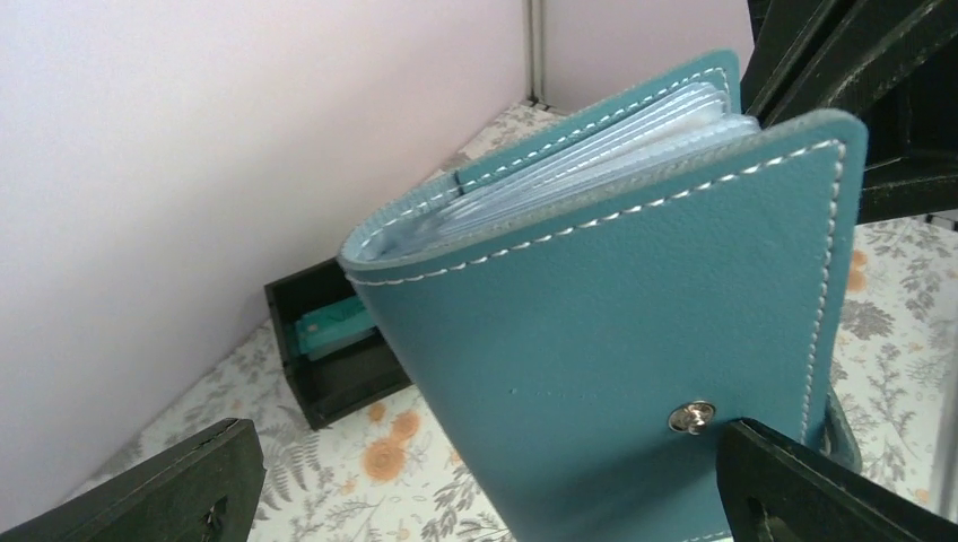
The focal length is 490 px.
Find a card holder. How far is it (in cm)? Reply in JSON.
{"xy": [639, 302], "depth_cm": 7.3}
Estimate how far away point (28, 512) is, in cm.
50.1
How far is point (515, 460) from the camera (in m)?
0.095
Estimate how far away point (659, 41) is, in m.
0.761
